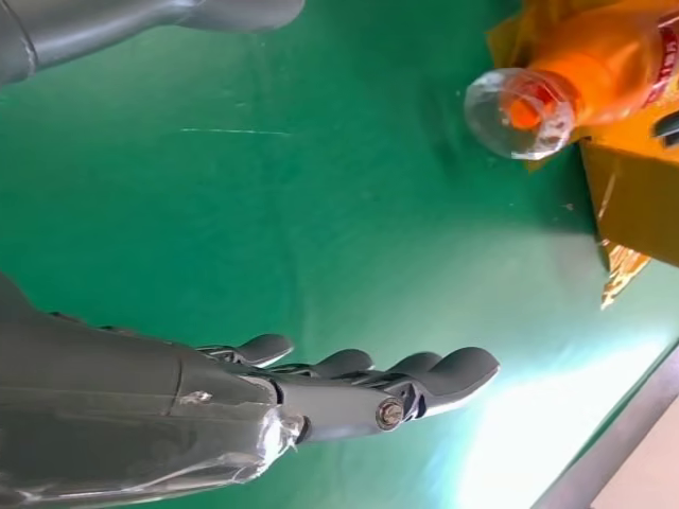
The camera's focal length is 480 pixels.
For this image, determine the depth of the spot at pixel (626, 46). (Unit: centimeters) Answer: 26.0 cm
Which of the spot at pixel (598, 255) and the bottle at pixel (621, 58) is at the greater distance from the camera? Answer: the spot at pixel (598, 255)
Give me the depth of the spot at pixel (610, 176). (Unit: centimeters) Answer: 36.6 cm
